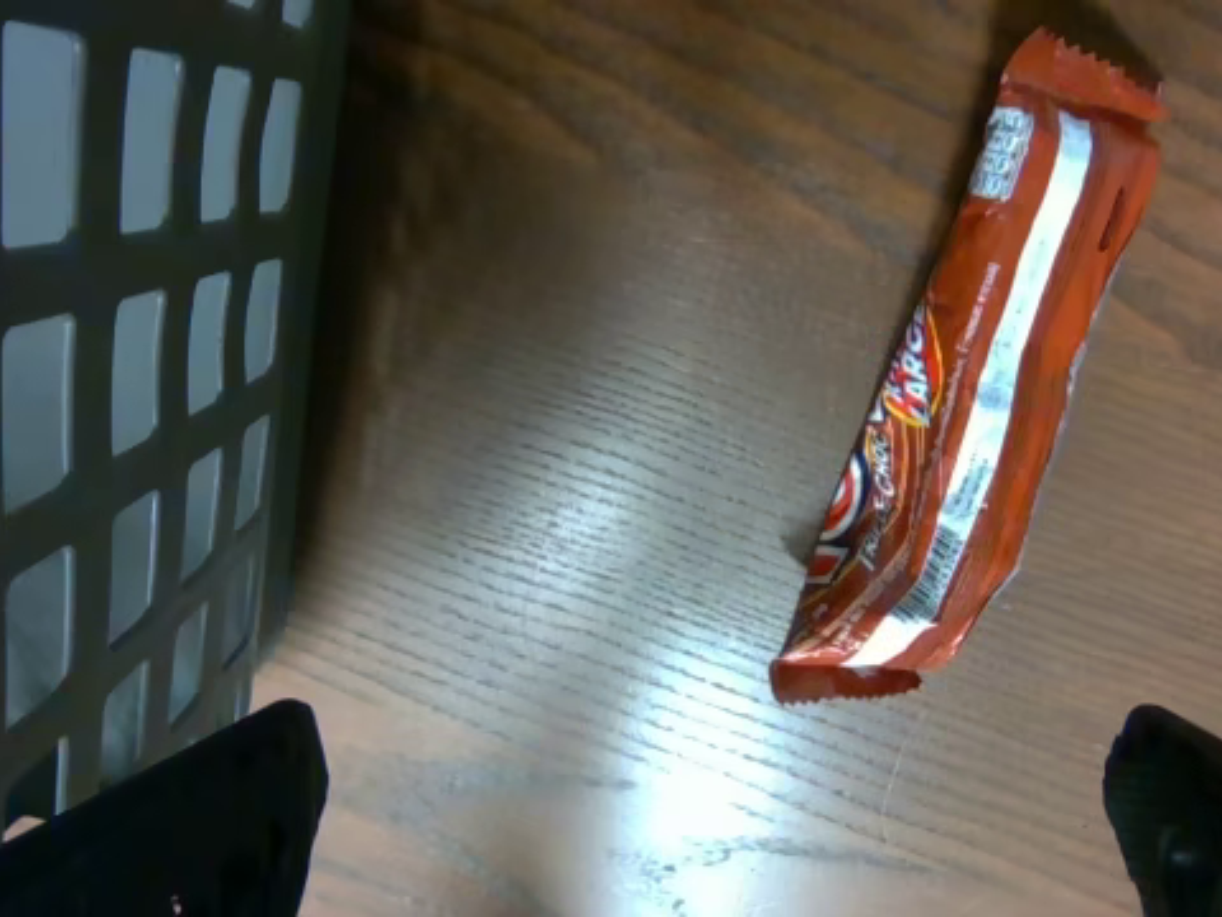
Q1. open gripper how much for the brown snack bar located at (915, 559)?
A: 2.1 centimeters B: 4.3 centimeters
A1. B

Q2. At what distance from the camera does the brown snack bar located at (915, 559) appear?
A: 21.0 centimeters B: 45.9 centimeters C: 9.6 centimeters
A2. A

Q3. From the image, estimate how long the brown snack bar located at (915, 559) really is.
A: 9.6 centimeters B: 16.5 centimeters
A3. B

